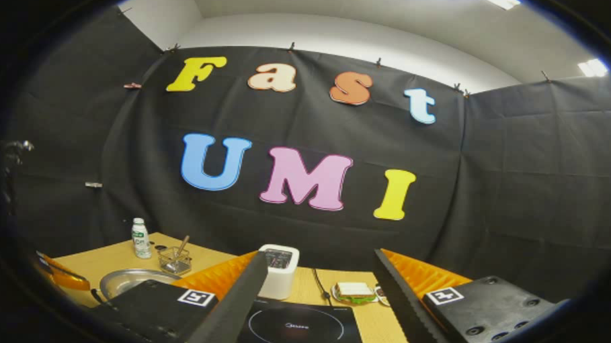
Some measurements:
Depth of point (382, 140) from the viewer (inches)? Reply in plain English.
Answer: Point (382, 140) is at a depth of 33.6 inches.
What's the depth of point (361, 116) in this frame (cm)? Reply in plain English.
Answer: Point (361, 116) appears at a camera distance of 86.1 centimetres.
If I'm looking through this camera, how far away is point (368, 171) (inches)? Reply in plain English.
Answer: The range from the camera to point (368, 171) is 33.2 inches.
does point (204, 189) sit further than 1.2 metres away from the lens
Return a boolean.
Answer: False
